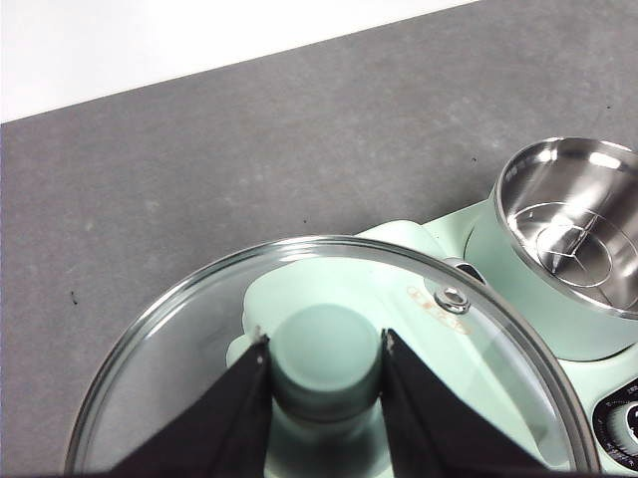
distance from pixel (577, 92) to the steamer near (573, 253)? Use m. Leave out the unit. 0.354
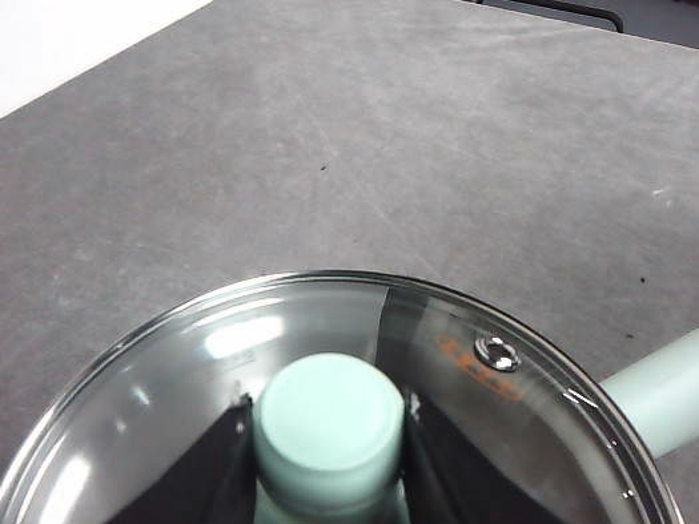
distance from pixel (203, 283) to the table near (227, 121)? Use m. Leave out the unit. 0.197
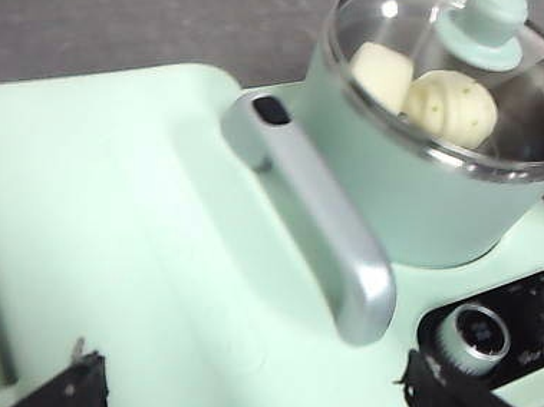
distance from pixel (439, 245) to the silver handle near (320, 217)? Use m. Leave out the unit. 0.103
